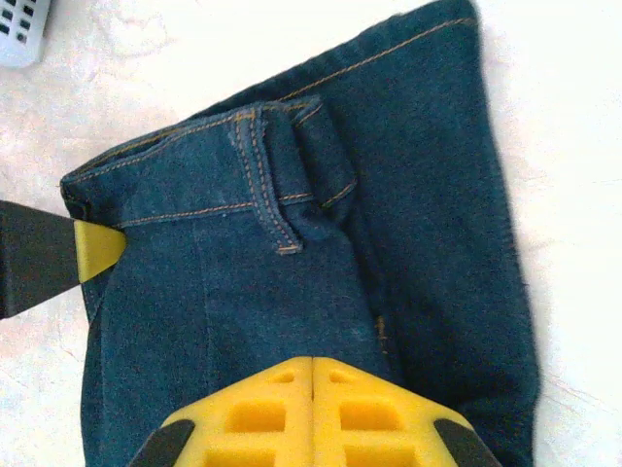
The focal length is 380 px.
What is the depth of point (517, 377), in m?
0.148
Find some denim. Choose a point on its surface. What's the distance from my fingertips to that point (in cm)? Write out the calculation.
Where the fingertips would meet: at (312, 379), depth ≈ 9.3 cm
Denim: at (321, 216), depth ≈ 16.2 cm
Ahead = object depth - fingertip depth = 16.2 - 9.3 = 6.9 cm
Right of the fingertips ≈ 0.5 cm
Down from the fingertips ≈ -4.3 cm
Total distance = √(ahead² + right² + down²) = √(6.9² + 0.5² + (-4.3)²) = 8.1 cm
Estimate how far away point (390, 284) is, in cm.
17.0
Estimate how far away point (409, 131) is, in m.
0.171
